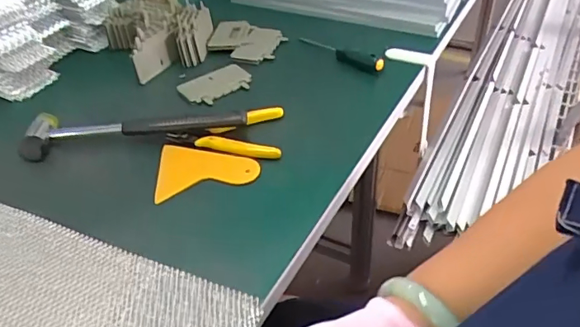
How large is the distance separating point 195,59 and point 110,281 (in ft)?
1.135

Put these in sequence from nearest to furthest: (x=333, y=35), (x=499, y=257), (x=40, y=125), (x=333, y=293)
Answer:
(x=499, y=257), (x=40, y=125), (x=333, y=35), (x=333, y=293)

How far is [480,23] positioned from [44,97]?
1470 mm

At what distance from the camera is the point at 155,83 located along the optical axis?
24.76 inches

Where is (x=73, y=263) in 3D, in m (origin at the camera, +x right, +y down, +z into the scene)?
(-0.177, 0.081, 0.415)

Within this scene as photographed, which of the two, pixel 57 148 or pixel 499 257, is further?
pixel 57 148

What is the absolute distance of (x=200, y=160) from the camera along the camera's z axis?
1.710ft

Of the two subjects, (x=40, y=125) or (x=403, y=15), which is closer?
(x=40, y=125)

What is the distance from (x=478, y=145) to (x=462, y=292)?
0.460 m

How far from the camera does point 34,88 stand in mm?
633

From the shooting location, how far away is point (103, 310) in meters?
0.381

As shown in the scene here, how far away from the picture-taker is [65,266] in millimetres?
415

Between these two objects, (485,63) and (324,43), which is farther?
(485,63)

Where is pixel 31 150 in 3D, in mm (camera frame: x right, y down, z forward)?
(-267, -13, 524)

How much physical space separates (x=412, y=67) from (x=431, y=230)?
0.210 meters

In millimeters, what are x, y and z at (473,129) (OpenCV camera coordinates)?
(273, -51, 751)

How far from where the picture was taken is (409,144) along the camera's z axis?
1.506 m

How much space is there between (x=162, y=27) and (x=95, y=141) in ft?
0.635

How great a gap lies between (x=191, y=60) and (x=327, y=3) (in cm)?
21.1

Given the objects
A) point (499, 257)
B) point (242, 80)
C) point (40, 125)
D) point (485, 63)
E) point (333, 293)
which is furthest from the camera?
point (333, 293)

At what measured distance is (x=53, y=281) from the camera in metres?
0.407

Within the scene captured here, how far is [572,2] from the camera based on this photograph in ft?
3.573

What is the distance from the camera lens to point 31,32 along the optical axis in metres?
0.620
